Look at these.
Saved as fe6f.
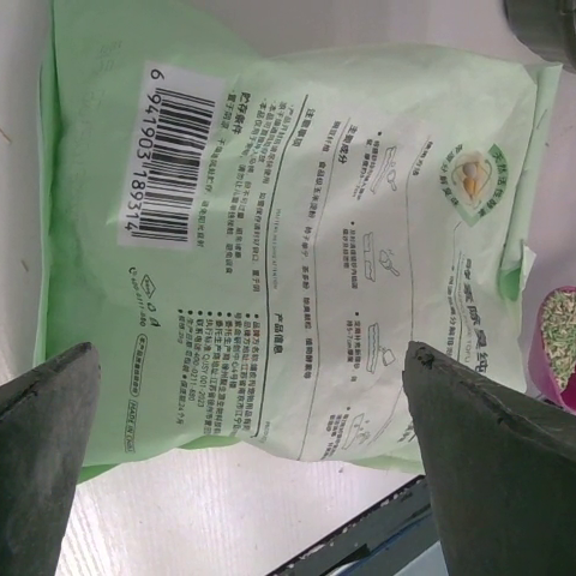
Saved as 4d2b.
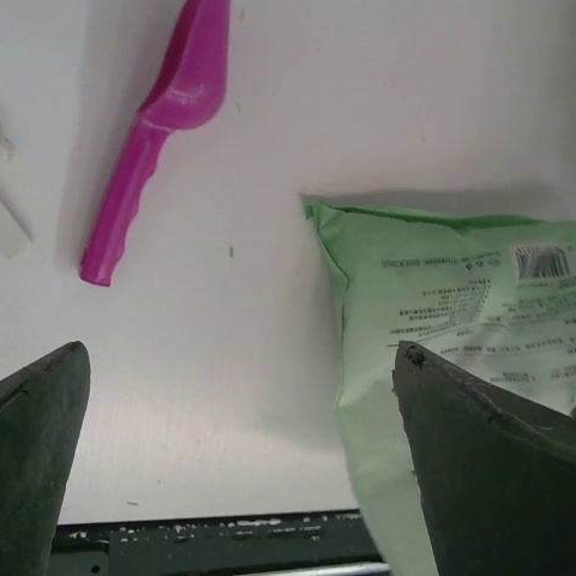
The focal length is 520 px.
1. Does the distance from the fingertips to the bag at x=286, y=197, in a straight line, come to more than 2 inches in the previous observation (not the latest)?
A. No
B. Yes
B
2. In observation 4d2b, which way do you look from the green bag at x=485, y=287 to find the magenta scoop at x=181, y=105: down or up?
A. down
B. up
B
